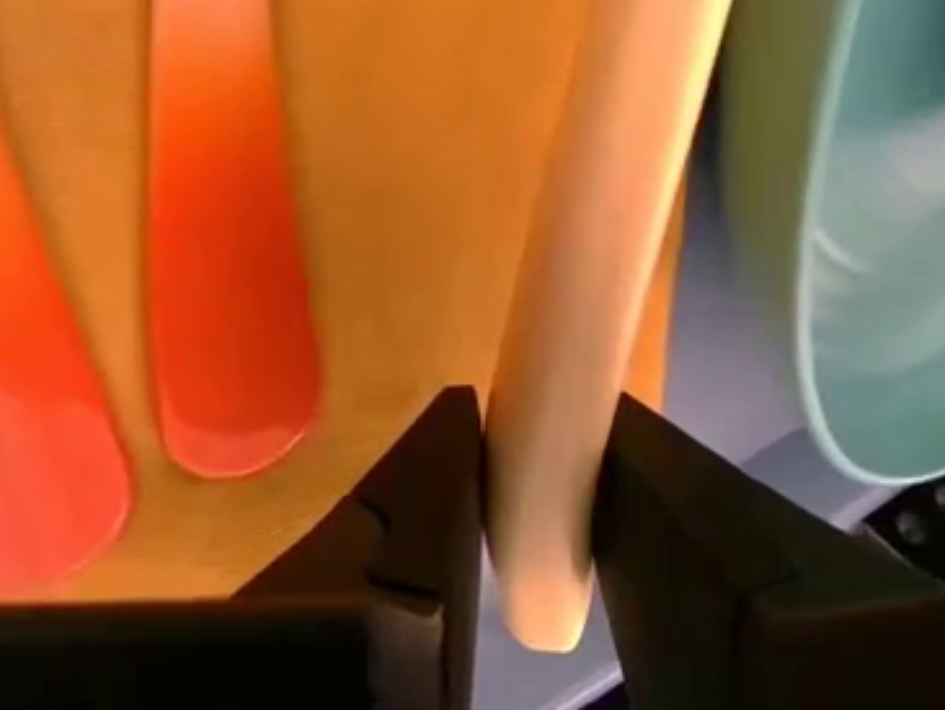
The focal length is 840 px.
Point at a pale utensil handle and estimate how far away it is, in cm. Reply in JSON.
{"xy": [592, 311], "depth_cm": 8.2}
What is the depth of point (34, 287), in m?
0.084
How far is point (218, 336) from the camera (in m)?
0.098
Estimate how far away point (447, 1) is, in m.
0.095
